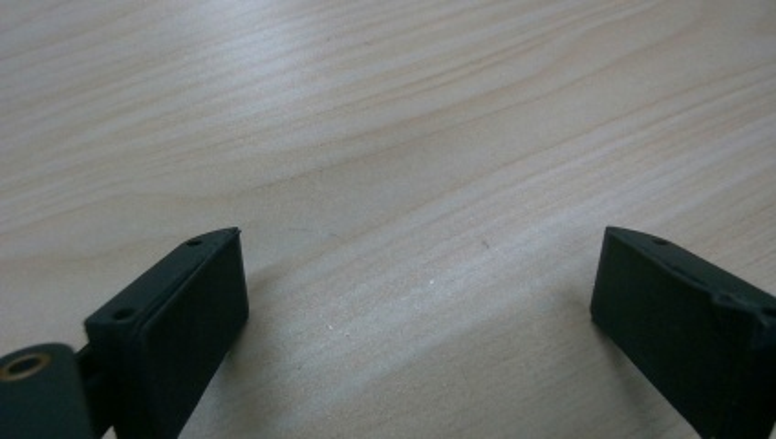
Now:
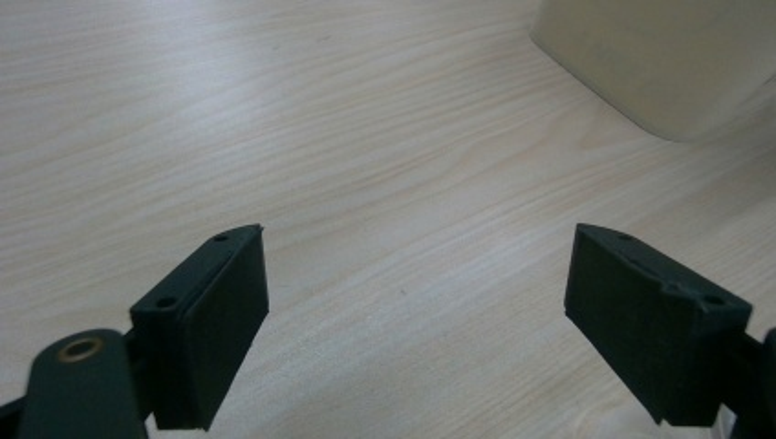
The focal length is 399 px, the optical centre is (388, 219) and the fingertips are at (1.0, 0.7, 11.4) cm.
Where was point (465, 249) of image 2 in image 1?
[582, 180]
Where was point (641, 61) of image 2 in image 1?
out of view
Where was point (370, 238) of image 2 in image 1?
[433, 163]
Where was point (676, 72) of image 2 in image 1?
out of view
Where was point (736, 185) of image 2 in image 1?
out of view
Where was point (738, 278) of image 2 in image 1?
out of view
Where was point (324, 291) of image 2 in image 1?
[363, 239]
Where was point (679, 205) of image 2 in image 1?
out of view
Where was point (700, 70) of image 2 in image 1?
out of view
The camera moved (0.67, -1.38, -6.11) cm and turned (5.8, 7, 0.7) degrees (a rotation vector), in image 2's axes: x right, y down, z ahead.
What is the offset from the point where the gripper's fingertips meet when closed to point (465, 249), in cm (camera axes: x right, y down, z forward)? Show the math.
Same point in image 1: (582, 180)
Lens distortion: small
With the camera's turn undone = (582, 180) rotated by (-5.8, -7, -0.7) degrees = (524, 220)
Disparity in x = 524 - 465 = 59 px
Pixels from centre = 524 - 388 = 136 px
Depth = (focal length * move right - pixels from centre * move ahead) / disparity = (399 * 0.67 - 136 * (-6.11)) / 59 = (267.33 - (-830.96)) / 59 = 1098.29 / 59 = 18.6 cm
Right of the camera = (x - centre x) * depth / focal length = (465 - 388) * 18.6 / 399 = 3.6 cm
Down from the camera = (y - centre y) * depth / focal length = (249 - 219) * 18.6 / 399 = 1.4 cm
Offset = (right, down, depth) - fingertips = (3.6, 1.4, 18.6) - (1.0, 0.7, 11.4) = (2.6, 0.7, 7.2) cm
Is that point where the fingertips would close? no
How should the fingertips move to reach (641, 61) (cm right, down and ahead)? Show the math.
Same point in image 1: out of view, so can't triangulate
Depth: about 23.1 cm
Right of the camera: about 14.9 cm
Down from the camera: about -9.3 cm
Offset = (right, down, depth) - fingertips = (14.9, -9.3, 23.1) - (1.0, 0.7, 11.4) = (13.9, -10.0, 11.7) cm
Is that point where the fingertips would close? no
